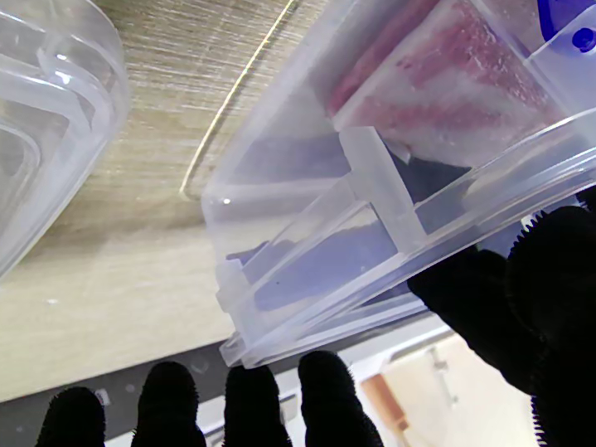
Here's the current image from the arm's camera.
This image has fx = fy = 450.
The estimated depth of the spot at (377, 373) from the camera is 703 mm.
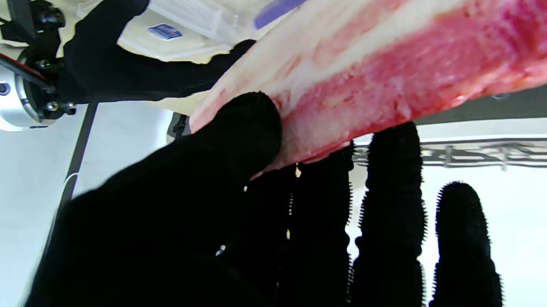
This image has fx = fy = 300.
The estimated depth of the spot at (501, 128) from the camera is 426 mm.
